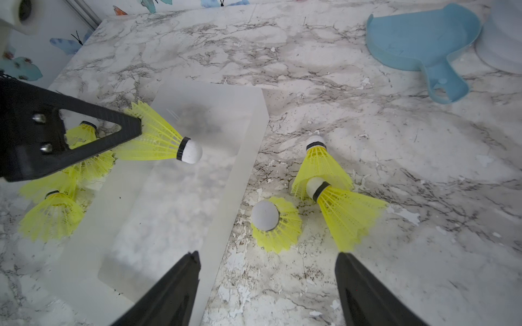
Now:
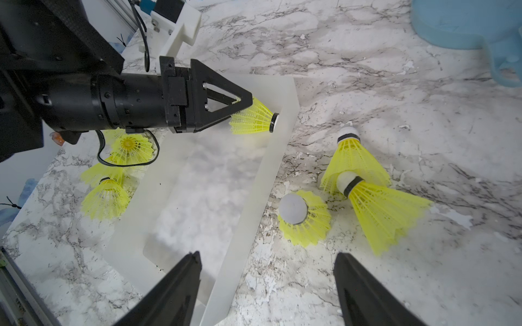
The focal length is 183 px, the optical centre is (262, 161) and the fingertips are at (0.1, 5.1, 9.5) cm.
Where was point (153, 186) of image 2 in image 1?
[112, 198]
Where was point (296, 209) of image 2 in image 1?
[268, 216]
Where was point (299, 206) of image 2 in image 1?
[271, 212]
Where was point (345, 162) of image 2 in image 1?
[313, 168]
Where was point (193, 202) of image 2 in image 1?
[161, 214]
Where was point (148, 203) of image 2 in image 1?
[107, 217]
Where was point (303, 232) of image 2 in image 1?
[276, 238]
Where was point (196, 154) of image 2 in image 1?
[164, 163]
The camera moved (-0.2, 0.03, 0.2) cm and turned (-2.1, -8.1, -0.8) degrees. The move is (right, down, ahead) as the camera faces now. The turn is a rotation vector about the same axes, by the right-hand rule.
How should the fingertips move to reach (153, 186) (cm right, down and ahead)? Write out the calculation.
Same point in image 1: (112, 198)
Lens distortion: small
With the camera's turn undone = (112, 198) rotated by (2.1, 8.1, 0.8) degrees = (151, 186)
Parallax in x = 151 - 153 = -2 px, too small to triangulate
Estimated depth ≈ 27.6 cm
Right of the camera ≈ -16.5 cm
Down from the camera ≈ 3.4 cm
Offset = (right, down, depth) - fingertips = (-16.5, 3.4, 27.6) - (0.1, 5.1, 9.5) = (-16.6, -1.7, 18.1) cm
Would closing now pinch that exact spot? no
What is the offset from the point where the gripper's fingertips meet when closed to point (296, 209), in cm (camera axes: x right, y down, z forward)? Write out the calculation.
Same point in image 1: (268, 216)
Lens distortion: small
With the camera's turn undone = (268, 216) rotated by (2.1, 8.1, 0.8) degrees = (293, 210)
Parallax in x = 293 - 296 = -3 px, too small to triangulate
Estimated depth ≈ 16.6 cm
Right of the camera ≈ 3.1 cm
Down from the camera ≈ 4.1 cm
Offset = (right, down, depth) - fingertips = (3.1, 4.1, 16.6) - (0.1, 5.1, 9.5) = (3.0, -1.0, 7.1) cm
Would closing now pinch that exact spot? no
